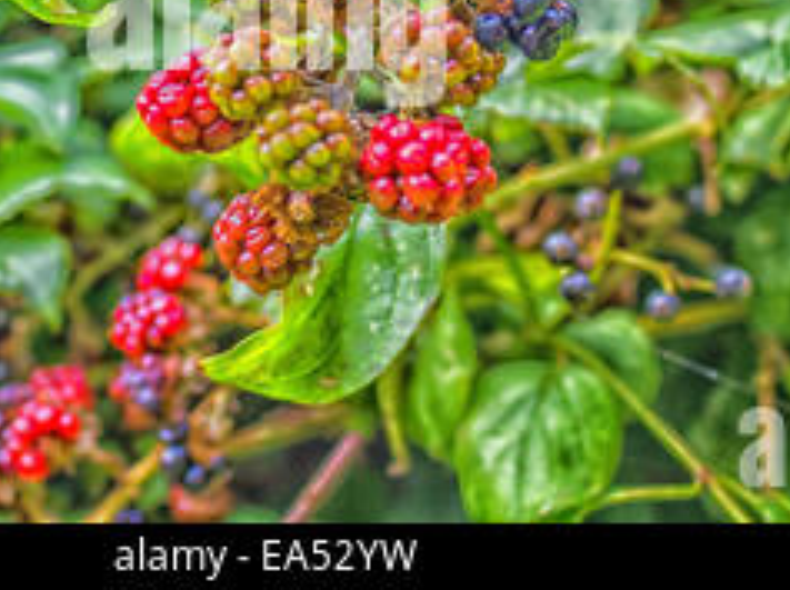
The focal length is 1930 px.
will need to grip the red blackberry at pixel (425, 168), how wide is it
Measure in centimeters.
The width across the red blackberry at pixel (425, 168) works out to 1.4 cm.
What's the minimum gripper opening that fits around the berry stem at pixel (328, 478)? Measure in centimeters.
In reality, the berry stem at pixel (328, 478) is 0.4 cm wide.
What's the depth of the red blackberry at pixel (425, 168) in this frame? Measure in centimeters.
Looking through the camera, the red blackberry at pixel (425, 168) is about 19.9 cm away.
